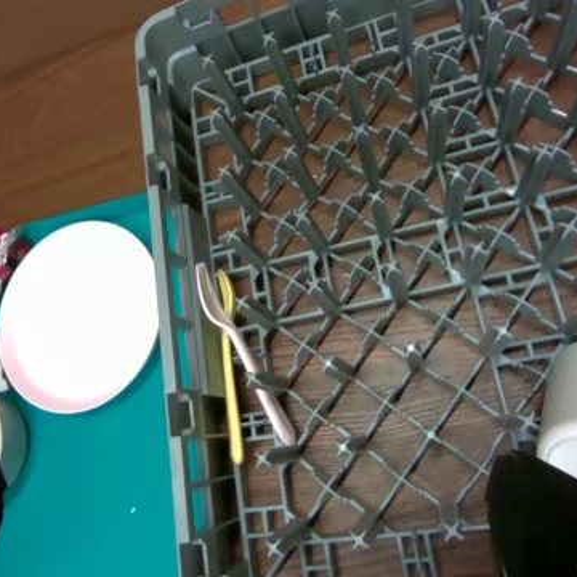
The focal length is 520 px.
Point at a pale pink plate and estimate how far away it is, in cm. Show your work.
Location: (79, 321)
Opposite edges: (70, 226), (83, 411)
Size in the image = √((83 - 70)² + (411 - 226)²) = 185 px
Actual size ≈ 18.5 cm
Distance from the camera = focal length · actual size / size in the image = 520 · 18.5 / 185 = 52.0 cm
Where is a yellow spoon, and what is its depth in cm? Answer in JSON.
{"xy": [221, 274], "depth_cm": 44.3}
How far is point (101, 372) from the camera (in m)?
0.488
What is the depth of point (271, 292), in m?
0.442
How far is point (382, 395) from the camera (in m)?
0.397
